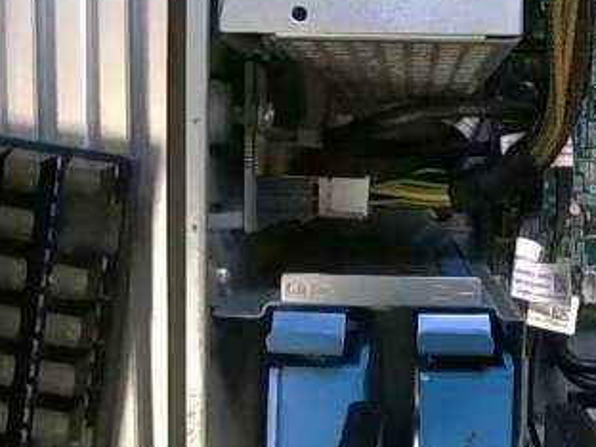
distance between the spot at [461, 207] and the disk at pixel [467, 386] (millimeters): 80
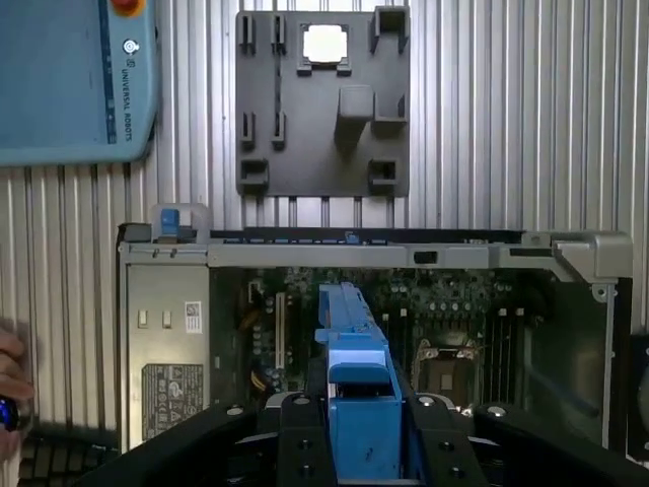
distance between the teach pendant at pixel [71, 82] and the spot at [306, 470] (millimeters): 521
